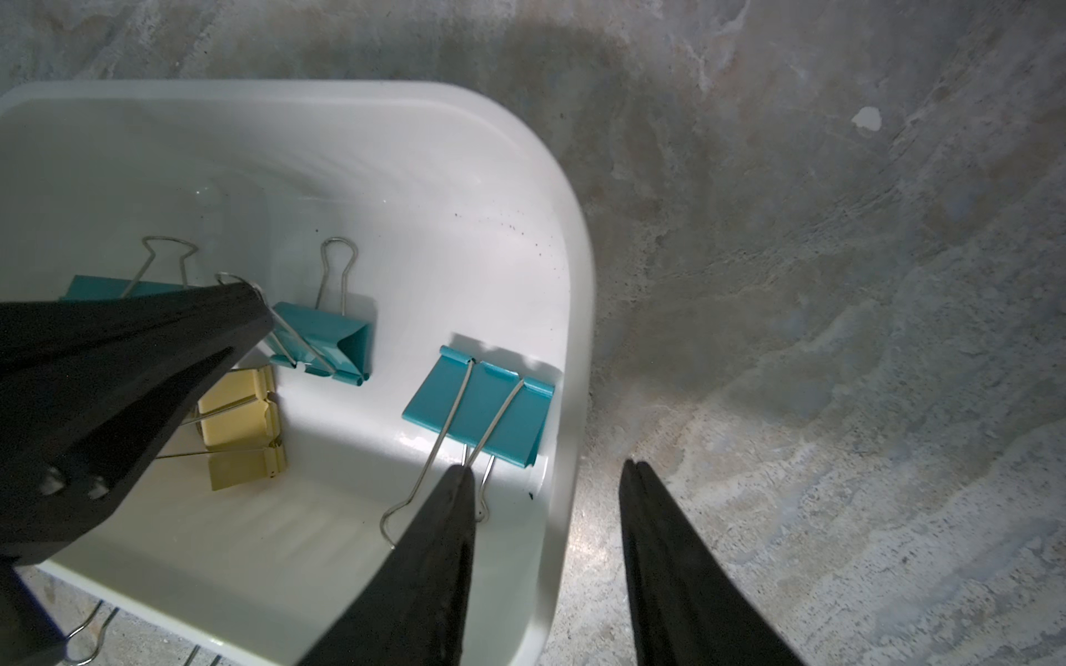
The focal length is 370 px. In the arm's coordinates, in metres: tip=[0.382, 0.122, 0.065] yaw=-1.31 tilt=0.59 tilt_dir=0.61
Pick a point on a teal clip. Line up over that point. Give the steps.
Teal clip: pixel (512, 442)
Spot straight below the gripper: (536, 543)
Error right in the image ≈ -0.022 m
Error up in the image ≈ 0.012 m
Image right, in the arm's axes = (cos(yaw), sin(yaw)) = (cos(-1.31), sin(-1.31)) = (0.258, -0.966)
Image up, in the arm's axes = (-sin(yaw), cos(yaw)) = (0.966, 0.258)
Move = error right * image right + error up * image up = -0.022 * (0.258, -0.966) + 0.012 * (0.966, 0.258) = (0.006, 0.024) m
Goal = tip + move = (0.382, 0.122) + (0.006, 0.024) = (0.388, 0.146) m
Length of the move = sqrt(0.006^2 + 0.024^2) = 0.025 m
Lined up before the move (within 0.02 m)? 0.025 >= 0.02, so no
